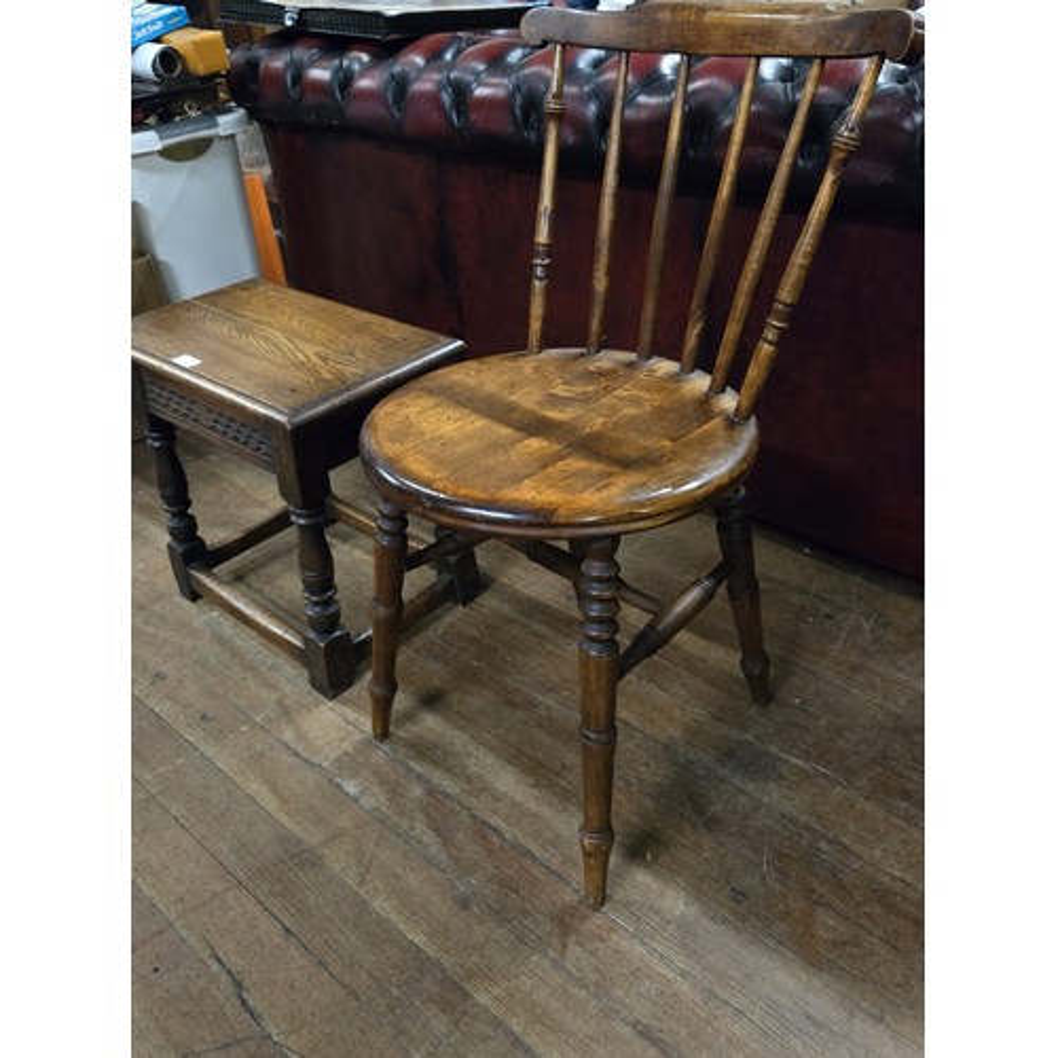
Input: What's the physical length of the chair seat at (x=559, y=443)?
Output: Approximately 0.40 meters.
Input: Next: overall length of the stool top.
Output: It's 0.39 meters long.
